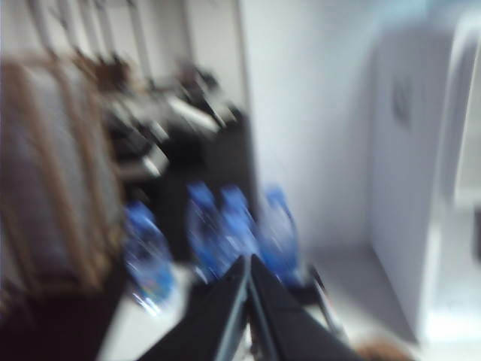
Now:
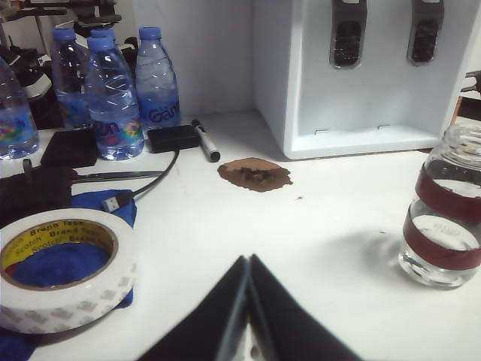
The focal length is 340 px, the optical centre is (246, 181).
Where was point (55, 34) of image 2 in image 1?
[198, 195]
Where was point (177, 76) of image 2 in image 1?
[296, 222]
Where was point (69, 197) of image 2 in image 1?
out of view
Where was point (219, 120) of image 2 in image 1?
[335, 265]
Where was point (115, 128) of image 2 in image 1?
hidden
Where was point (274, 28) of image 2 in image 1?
[404, 208]
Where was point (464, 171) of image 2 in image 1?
out of view
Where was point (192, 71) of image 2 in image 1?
[309, 216]
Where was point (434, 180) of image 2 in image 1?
out of view
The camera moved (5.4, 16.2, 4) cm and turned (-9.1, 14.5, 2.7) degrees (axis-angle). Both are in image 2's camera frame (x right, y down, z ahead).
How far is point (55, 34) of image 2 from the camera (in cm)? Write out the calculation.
In image 1: (198, 195)
Lens distortion: small
Corrected for the turn = (198, 195) rotated by (9.1, -14.5, -2.7) degrees = (104, 144)
Parallax in y = 144 − 34 = 110 px
Pixels from centre = 144 − 181 = -37 px
Depth = (focal length × move down − pixels from centre × move ahead) ÷ parallax = (340 × 16.2 − (-37) × 4) ÷ 110 = (5508 − (-148)) ÷ 110 = 5656 ÷ 110 = 51.4 cm
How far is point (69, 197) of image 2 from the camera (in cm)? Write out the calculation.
In image 1: out of view, so can't triangulate
Estimated depth ≈ 36.6 cm
